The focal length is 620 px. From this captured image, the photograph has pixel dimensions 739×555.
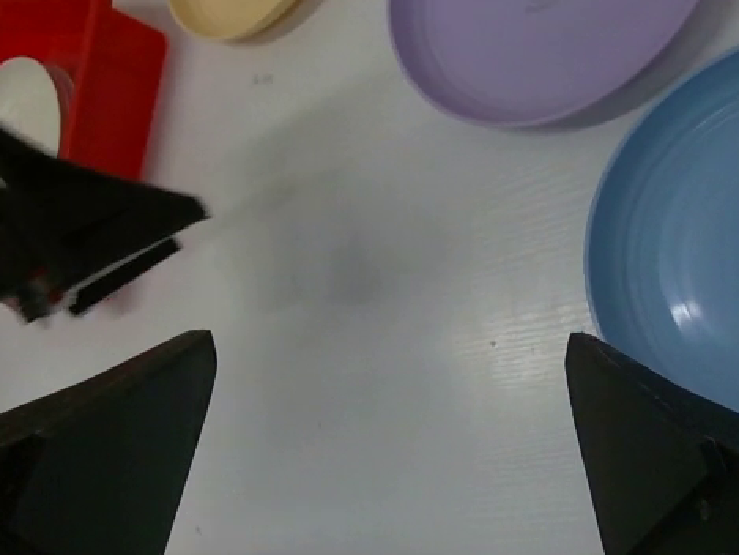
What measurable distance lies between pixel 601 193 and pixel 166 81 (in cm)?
43.2

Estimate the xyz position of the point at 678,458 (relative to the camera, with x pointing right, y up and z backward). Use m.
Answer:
(0.044, -0.025, -0.084)

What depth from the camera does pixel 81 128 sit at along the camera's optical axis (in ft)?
1.737

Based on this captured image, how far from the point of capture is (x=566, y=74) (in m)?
0.340

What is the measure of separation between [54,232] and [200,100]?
28.3cm

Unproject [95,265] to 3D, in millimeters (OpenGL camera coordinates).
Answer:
(-129, 6, -300)

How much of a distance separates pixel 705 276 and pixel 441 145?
17.5 cm

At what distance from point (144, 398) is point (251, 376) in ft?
1.222

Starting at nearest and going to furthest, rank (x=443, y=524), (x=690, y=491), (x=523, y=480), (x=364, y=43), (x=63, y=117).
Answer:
(x=690, y=491), (x=523, y=480), (x=443, y=524), (x=364, y=43), (x=63, y=117)

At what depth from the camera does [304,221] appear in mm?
457

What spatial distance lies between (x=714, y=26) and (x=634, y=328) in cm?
15.7

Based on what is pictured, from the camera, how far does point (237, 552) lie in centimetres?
47.8

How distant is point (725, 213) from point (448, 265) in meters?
0.157

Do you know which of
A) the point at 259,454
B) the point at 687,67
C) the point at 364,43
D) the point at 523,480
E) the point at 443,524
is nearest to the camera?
the point at 687,67

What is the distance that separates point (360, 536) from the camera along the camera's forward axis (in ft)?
1.340

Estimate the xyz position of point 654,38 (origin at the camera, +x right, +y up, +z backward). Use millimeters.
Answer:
(149, 125, -310)

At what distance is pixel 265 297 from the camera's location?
18.76 inches

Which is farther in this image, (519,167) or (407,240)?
(407,240)

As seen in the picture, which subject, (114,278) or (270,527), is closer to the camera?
(114,278)

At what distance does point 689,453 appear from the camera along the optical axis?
81 mm

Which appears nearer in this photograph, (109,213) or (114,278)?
(109,213)

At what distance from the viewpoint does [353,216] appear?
0.429 m

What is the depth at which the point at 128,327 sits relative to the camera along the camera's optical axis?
58.5 centimetres
